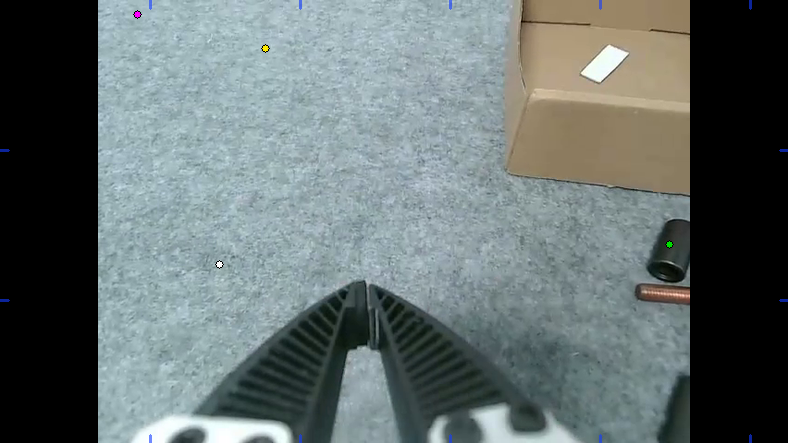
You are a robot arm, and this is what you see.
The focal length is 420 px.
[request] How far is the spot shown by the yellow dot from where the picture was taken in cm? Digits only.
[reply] 35.9
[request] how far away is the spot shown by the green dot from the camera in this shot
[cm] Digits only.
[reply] 23.2
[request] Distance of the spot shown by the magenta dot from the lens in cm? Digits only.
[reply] 39.3
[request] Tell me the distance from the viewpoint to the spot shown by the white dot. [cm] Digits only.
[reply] 24.6
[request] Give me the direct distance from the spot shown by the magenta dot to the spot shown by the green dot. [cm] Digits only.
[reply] 47.4
